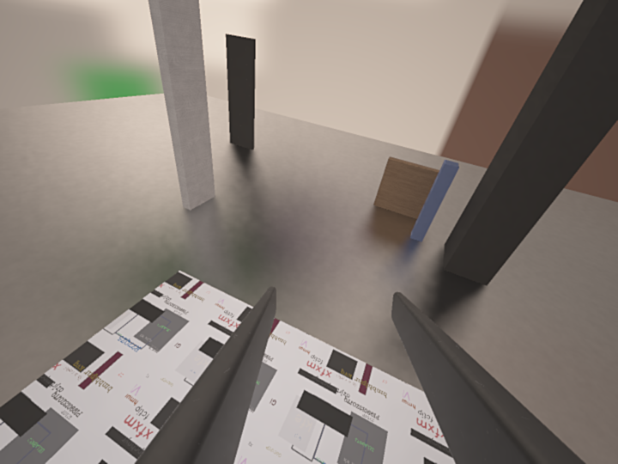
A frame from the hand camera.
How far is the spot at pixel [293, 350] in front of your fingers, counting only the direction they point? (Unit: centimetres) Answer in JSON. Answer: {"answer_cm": 27.1}
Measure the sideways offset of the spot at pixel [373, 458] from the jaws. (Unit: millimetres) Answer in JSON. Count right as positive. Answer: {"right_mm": 67}
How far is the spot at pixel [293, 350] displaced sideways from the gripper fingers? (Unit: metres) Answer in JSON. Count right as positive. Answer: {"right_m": -0.051}
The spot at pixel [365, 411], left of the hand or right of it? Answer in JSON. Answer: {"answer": "right"}
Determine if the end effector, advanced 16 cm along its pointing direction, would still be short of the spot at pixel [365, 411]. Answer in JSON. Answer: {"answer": true}
